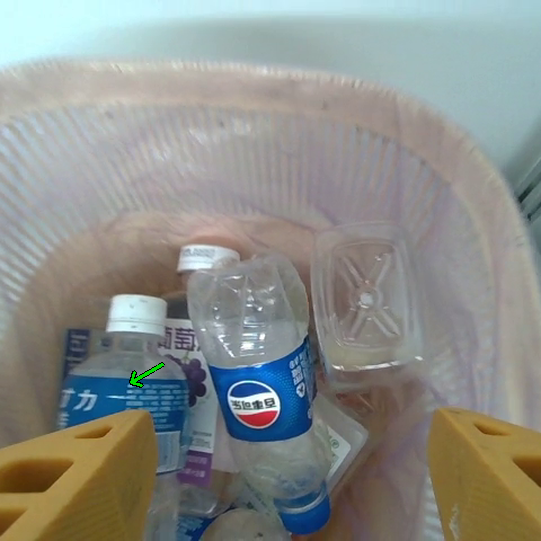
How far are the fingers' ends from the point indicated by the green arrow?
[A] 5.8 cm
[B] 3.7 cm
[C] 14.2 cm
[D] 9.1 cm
C
